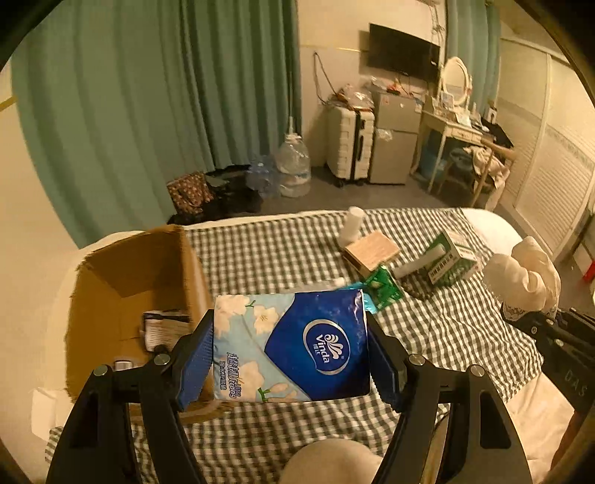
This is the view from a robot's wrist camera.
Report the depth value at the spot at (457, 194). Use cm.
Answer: roughly 169.5 centimetres
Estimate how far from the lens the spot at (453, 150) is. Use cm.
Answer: roughly 132.0 centimetres
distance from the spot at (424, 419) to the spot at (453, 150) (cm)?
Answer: roughly 200.3 centimetres
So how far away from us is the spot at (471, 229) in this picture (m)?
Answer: roughly 0.518 metres
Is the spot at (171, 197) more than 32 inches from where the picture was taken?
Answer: yep
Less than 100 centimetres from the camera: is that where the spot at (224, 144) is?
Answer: nope
